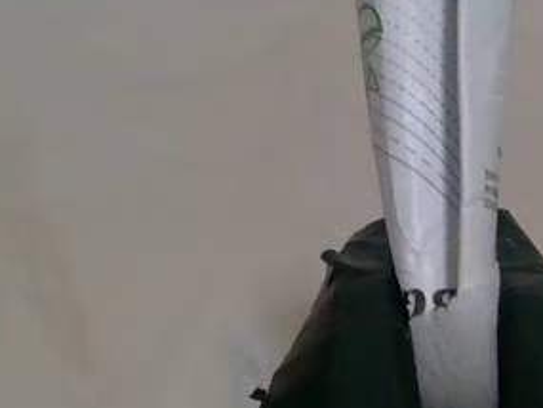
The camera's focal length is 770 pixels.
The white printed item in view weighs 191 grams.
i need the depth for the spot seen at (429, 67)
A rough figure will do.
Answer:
80 millimeters
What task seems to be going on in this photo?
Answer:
Gripping or holding an item
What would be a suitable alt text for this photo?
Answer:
A white item with dark printing stands upright between dark gripper-like parts against a plain beige-grey background.
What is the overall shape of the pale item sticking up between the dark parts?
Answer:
Long and narrow
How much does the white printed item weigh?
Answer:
The white printed item weighs 191 grams.
